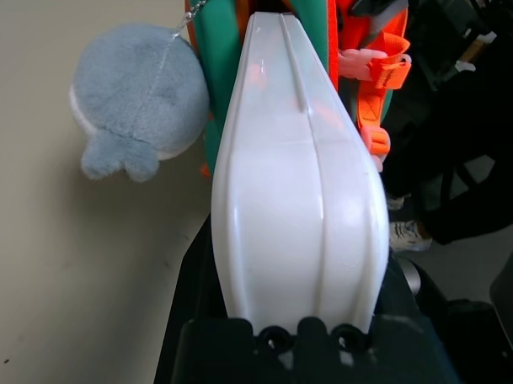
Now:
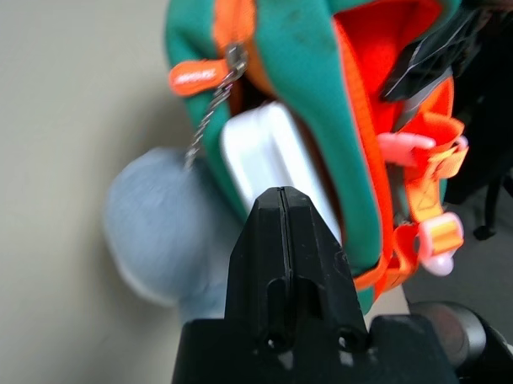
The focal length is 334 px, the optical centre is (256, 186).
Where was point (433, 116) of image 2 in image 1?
[390, 35]
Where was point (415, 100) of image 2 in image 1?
[378, 23]
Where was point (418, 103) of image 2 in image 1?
[380, 27]
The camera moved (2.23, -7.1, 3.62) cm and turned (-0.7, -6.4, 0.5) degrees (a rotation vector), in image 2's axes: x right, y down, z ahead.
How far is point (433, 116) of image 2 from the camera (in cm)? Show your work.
Match in image 1: (390, 35)
Lens distortion: small
Corrected for the turn = (390, 35) rotated by (0.7, 6.4, -0.5) degrees = (435, 20)
Disparity in y = 20 - 116 = -96 px
Pixels from centre = 20 - 186 = -166 px
Depth = (focal length · move down - pixels from centre · move ahead) / disparity = (334 · (-7.1) - (-166) · 3.62) / (-96) = (-2371.4 - (-600.92)) / (-96) = -1770.48 / (-96) = 18.4 cm
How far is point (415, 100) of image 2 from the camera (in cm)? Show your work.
Match in image 1: (378, 23)
Lens distortion: small
Corrected for the turn = (378, 23) rotated by (0.7, 6.4, -0.5) degrees = (422, 8)
Disparity in y = 8 - 100 = -92 px
Pixels from centre = 8 - 186 = -178 px
Depth = (focal length · move down - pixels from centre · move ahead) / disparity = (334 · (-7.1) - (-178) · 3.62) / (-92) = (-2371.4 - (-644.36)) / (-92) = -1727.04 / (-92) = 18.8 cm
